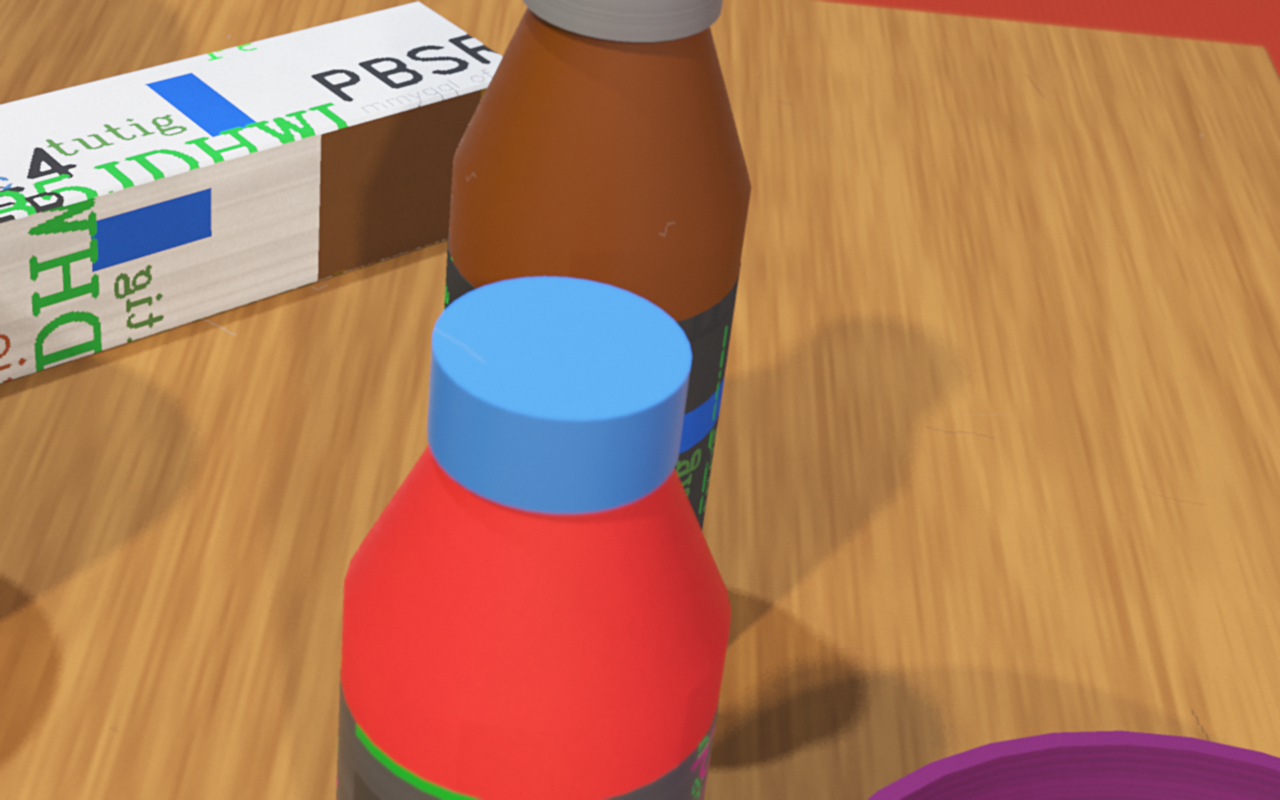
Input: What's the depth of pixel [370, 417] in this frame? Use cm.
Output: 45.7 centimetres
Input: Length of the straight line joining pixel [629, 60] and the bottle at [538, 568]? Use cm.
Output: 9.4 centimetres
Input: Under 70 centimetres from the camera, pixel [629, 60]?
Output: yes
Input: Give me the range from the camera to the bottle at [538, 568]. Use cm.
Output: 25.9 centimetres
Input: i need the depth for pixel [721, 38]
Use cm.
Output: 62.0 centimetres
